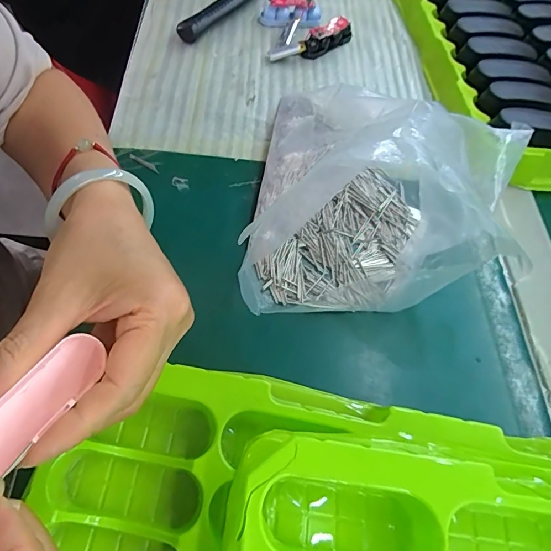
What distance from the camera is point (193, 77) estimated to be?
0.366 m

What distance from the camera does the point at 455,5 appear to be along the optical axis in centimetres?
40.6

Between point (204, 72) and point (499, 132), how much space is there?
243 millimetres

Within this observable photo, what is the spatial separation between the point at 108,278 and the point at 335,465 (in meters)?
0.126

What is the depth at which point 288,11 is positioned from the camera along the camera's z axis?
416mm

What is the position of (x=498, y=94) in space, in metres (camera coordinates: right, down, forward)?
(0.172, -0.145, 0.353)

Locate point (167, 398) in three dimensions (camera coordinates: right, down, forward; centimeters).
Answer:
(-6.2, 6.8, 23.5)

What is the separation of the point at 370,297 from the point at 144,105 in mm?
243

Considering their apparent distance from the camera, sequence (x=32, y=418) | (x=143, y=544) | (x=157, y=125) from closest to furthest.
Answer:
(x=32, y=418) → (x=143, y=544) → (x=157, y=125)

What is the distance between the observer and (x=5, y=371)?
157mm

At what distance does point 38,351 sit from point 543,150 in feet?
1.222

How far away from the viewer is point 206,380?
22.2cm

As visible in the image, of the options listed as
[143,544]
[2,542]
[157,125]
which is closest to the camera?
[2,542]

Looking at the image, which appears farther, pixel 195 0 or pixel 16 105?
pixel 195 0

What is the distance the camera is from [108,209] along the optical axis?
0.197 m

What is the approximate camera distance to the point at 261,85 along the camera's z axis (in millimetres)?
376

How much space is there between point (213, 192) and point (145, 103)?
11.1cm

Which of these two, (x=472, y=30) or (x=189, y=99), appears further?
(x=472, y=30)

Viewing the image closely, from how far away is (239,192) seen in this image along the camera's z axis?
12.57 inches

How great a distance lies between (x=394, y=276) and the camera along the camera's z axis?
0.296 m

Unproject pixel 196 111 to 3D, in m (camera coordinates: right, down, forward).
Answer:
(-0.070, -0.140, 0.346)

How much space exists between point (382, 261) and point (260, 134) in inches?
5.71

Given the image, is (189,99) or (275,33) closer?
(189,99)
